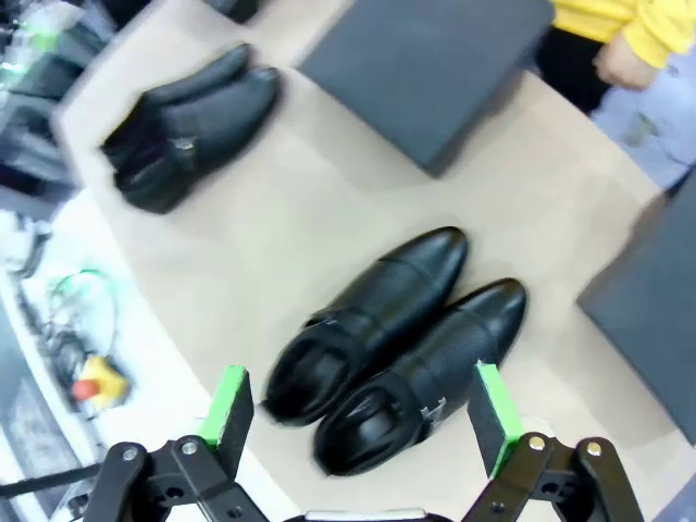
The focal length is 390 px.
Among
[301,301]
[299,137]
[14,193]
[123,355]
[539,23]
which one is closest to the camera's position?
[539,23]

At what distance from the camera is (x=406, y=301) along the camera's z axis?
36.4cm

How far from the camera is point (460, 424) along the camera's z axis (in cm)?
38.5

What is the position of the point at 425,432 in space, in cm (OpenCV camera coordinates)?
(6.8, 14.7, 32.8)

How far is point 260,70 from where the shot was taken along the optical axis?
47.9 centimetres

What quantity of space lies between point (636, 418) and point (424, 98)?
41.8 centimetres

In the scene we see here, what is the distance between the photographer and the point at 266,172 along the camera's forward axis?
1.607 feet

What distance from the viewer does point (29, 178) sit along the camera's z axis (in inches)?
71.67

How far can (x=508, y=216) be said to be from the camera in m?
0.410

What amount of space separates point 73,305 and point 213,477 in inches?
32.97

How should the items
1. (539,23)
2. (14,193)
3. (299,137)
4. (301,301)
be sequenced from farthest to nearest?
(14,193) > (299,137) > (301,301) > (539,23)

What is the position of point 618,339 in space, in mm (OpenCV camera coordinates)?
(250, 67, 304)

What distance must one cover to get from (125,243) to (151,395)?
11.66 inches

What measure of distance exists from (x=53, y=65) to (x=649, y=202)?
198.6 cm

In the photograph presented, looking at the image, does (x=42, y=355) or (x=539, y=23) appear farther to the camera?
(x=42, y=355)

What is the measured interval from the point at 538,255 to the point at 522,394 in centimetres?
15.0

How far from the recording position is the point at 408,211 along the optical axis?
0.438 metres

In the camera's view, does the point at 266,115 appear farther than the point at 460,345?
Yes

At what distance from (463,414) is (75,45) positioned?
183.9cm

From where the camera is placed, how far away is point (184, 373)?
0.633 m

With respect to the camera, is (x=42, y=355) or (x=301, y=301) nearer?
(x=301, y=301)

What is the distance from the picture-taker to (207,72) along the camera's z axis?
0.483 m

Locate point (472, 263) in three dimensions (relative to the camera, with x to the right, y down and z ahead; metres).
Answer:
(0.132, -0.005, 0.411)
